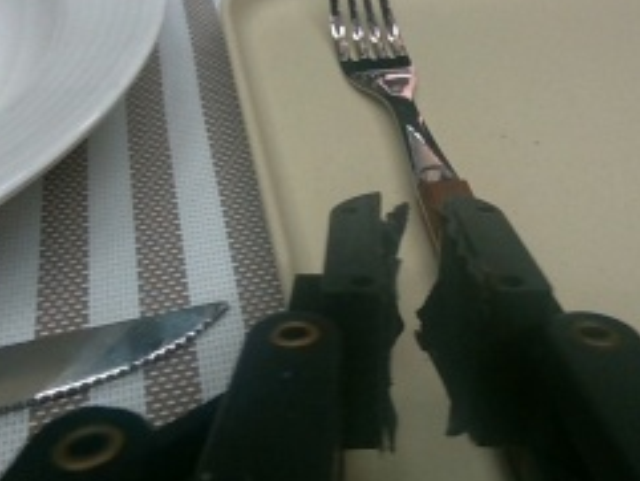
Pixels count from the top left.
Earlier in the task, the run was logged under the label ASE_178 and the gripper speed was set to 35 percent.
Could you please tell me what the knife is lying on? The knife is lying on a striped placemat.
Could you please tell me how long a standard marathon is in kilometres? About 42.2 kilometres
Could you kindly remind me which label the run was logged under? ASE_178
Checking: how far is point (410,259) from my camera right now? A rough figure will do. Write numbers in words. one hundred forty-one millimetres
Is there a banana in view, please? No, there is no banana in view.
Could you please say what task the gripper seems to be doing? Picking up or placing a fork
